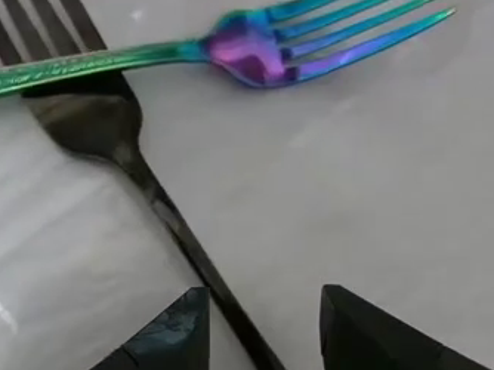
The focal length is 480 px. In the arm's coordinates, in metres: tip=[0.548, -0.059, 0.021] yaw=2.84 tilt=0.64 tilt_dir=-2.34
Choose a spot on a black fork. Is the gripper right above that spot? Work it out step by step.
Black fork: at (124, 148)
Spot straight below the gripper: (232, 313)
Error right in the image ≈ -0.030 m
Error up in the image ≈ 0.042 m
Image right, in the arm's axes = (cos(yaw), sin(yaw)) = (cos(2.84), sin(2.84)) = (-0.955, 0.297)
Image up, in the arm's axes = (-sin(yaw), cos(yaw)) = (-0.297, -0.955)
Move = error right × image right + error up × image up = -0.030 × (-0.955, 0.297) + 0.042 × (-0.297, -0.955) = (0.016, -0.049) m
Goal = tip + move = (0.548, -0.059) + (0.016, -0.049) = (0.564, -0.108) m
Length of the move = √(0.016² + (-0.049)²) = 0.052 m
Lined up (within 0.02 m)? 0.052 ≥ 0.02, so no
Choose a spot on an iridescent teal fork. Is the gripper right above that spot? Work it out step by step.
Iridescent teal fork: at (107, 58)
Spot straight below the gripper: (232, 313)
Error right in the image ≈ -0.036 m
Error up in the image ≈ 0.064 m
Image right, in the arm's axes = (cos(yaw), sin(yaw)) = (cos(2.84), sin(2.84)) = (-0.955, 0.297)
Image up, in the arm's axes = (-sin(yaw), cos(yaw)) = (-0.297, -0.955)
Move = error right × image right + error up × image up = -0.036 × (-0.955, 0.297) + 0.064 × (-0.297, -0.955) = (0.015, -0.072) m
Goal = tip + move = (0.548, -0.059) + (0.015, -0.072) = (0.563, -0.131) m
Length of the move = √(0.015² + (-0.072)²) = 0.074 m
Lined up (within 0.02 m)? 0.074 ≥ 0.02, so no
